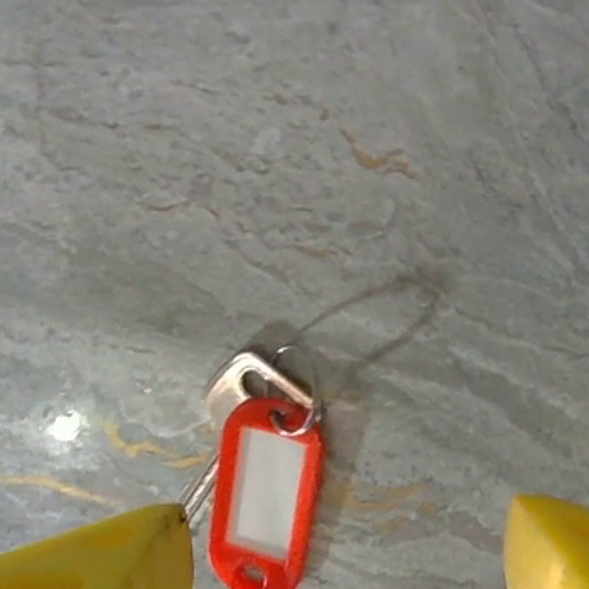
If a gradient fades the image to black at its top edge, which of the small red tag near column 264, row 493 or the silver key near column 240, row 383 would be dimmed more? The silver key
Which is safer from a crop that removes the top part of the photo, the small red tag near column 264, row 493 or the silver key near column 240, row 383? The small red tag
